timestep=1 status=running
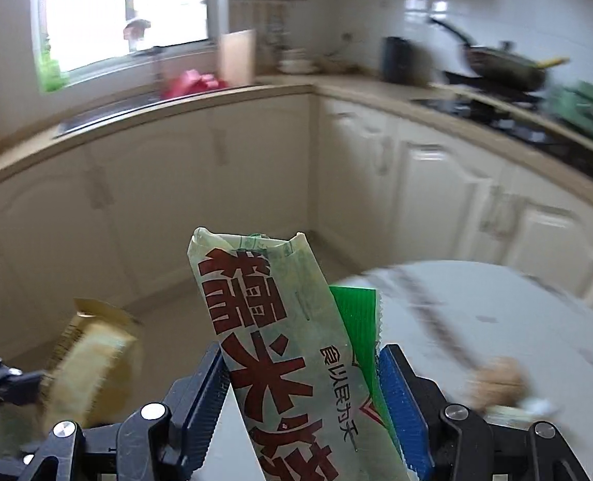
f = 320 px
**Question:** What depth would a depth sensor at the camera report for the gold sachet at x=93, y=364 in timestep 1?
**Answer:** The gold sachet at x=93, y=364 in timestep 1 sits about 12 cm away.

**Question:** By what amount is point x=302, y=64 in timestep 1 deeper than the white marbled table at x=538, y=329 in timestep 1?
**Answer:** It's 114 cm deeper.

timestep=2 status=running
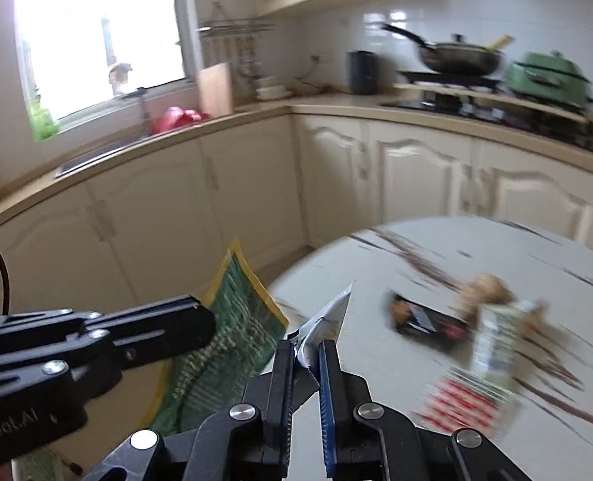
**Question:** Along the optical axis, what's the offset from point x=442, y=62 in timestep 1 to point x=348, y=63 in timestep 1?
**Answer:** 40 cm behind.

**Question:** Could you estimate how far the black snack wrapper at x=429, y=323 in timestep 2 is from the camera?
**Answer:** Maybe 25 cm.

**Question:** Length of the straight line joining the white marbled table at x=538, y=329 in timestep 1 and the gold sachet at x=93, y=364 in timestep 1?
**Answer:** Somewhere around 42 cm.

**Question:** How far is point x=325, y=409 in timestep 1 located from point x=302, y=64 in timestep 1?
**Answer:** About 163 cm.

